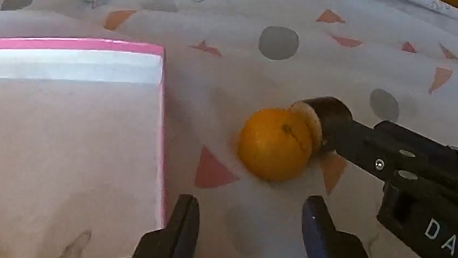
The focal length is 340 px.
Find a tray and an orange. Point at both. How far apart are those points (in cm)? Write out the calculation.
Tray: pixel (17, 157), depth ≈ 15.1 cm
Orange: pixel (275, 144), depth ≈ 17.4 cm
Offset across the image ≈ 14.1 cm
Depth offset = 17.4 − 15.1 = 2.3 cm
Distance = √(offset across the image² + depth offset²) = √(14.1² + 2.3²) = 14.3 cm
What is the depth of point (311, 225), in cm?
10.4
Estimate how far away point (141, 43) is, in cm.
18.3
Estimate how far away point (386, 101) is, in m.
0.26
